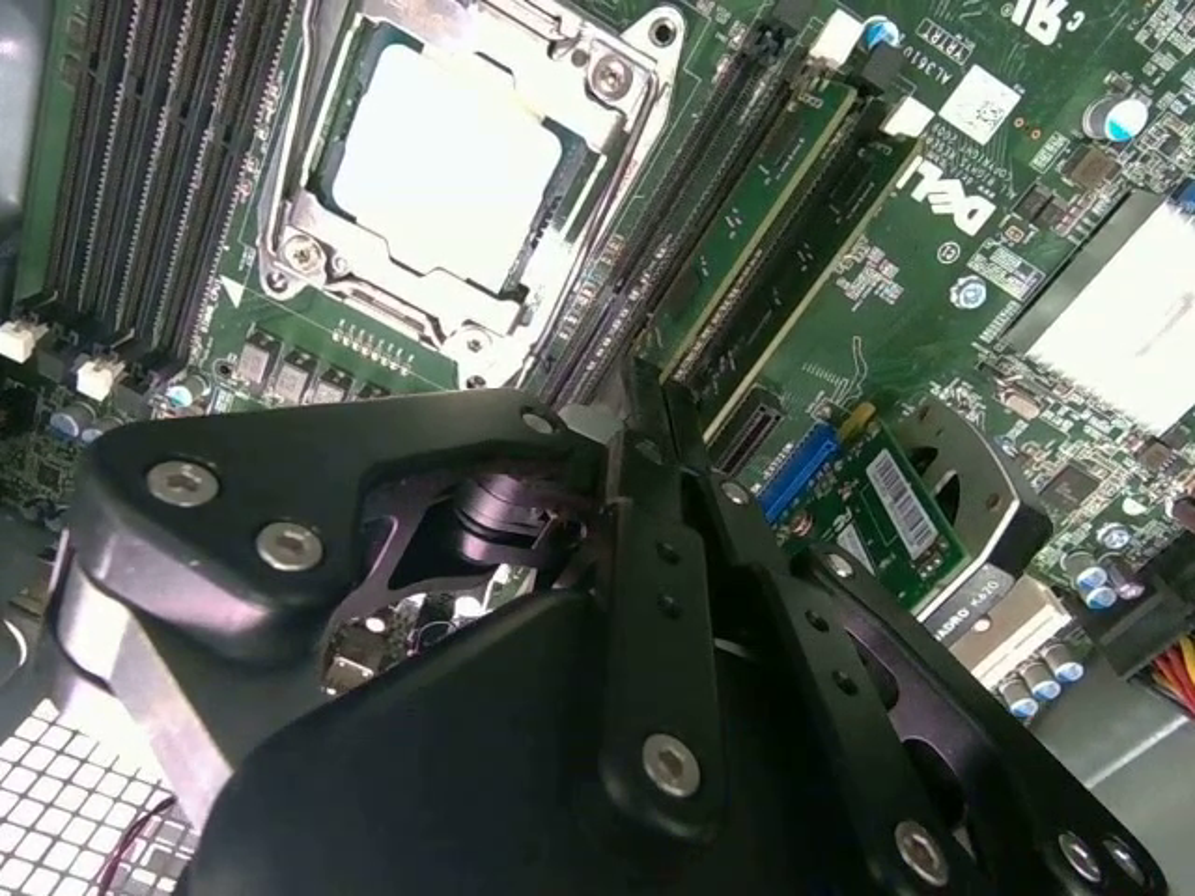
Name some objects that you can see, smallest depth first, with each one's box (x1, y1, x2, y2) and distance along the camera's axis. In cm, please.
- cylindrical capacitor: [1083, 95, 1148, 142]; 15.0 cm
- green motherboard: [0, 0, 1195, 584]; 16.0 cm
- small green circuit board: [780, 418, 967, 610]; 16.3 cm
- black RAM slot: [47, 0, 134, 310]; 16.4 cm
- black RAM slot: [82, 4, 185, 334]; 16.4 cm
- black RAM slot: [162, 0, 295, 357]; 16.6 cm
- black RAM slot: [127, 0, 243, 345]; 16.7 cm
- white metal grid: [0, 702, 198, 896]; 18.0 cm
- black RAM slot: [710, 386, 784, 478]; 18.7 cm
- blue connector: [760, 422, 840, 525]; 19.0 cm
- cylindrical capacitor: [166, 373, 209, 409]; 19.6 cm
- cylindrical capacitor: [1165, 497, 1195, 534]; 19.9 cm
- cylindrical capacitor: [49, 403, 95, 439]; 20.2 cm
- cylindrical capacitor: [1100, 554, 1146, 601]; 20.2 cm
- cylindrical capacitor: [1062, 551, 1107, 588]; 20.7 cm
- cylindrical capacitor: [1079, 584, 1117, 610]; 20.8 cm
- cylindrical capacitor: [1040, 644, 1085, 683]; 22.3 cm
- cylindrical capacitor: [1019, 661, 1062, 702]; 22.5 cm
- cylindrical capacitor: [997, 678, 1038, 719]; 23.1 cm

